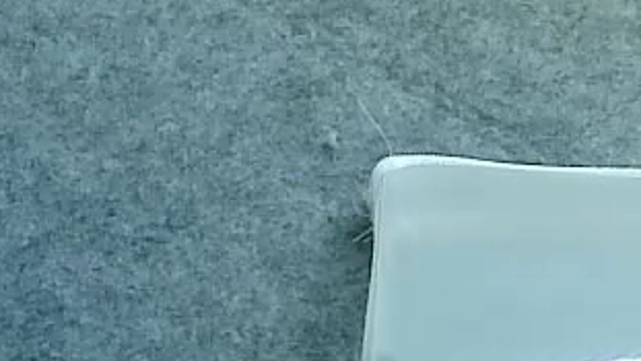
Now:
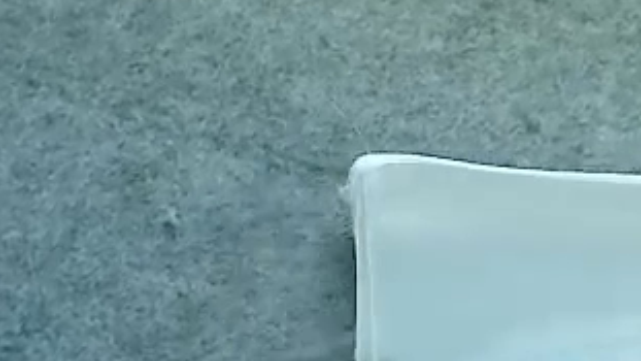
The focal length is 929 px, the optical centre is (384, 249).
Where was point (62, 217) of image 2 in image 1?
[222, 120]
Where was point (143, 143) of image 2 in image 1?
[312, 59]
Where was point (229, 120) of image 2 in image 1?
[404, 52]
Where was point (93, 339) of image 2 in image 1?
[236, 246]
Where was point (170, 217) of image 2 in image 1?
[330, 139]
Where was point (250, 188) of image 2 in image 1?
[416, 125]
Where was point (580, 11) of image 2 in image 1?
out of view
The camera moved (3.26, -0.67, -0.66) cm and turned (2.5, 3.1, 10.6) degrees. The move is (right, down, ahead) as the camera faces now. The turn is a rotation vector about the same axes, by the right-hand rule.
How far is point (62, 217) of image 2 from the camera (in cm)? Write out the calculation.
Same point in image 1: (222, 120)
Lens distortion: small
With the camera's turn undone = (222, 120) rotated by (-2.5, -3.1, -10.6) degrees = (153, 196)
Parallax in x = 153 - 62 = 91 px
Pixels from centre = 153 - 384 = -231 px
Depth = (focal length × move right - pixels from centre × move ahead) / parallax = (929 × 3.26 - (-231) × (-0.66)) / 91 = (3028.54 - 152.46) / 91 = 2876.08 / 91 = 31.6 cm
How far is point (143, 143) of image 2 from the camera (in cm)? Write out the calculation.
Same point in image 1: (312, 59)
Lens distortion: small
With the camera's turn undone = (312, 59) rotated by (-2.5, -3.1, -10.6) degrees = (232, 121)
Parallax in x = 232 - 143 = 89 px
Pixels from centre = 232 - 384 = -152 px
Depth = (focal length × move right - pixels from centre × move ahead) / parallax = (929 × 3.26 - (-152) × (-0.66)) / 89 = (3028.54 - 100.32) / 89 = 2928.22 / 89 = 32.9 cm
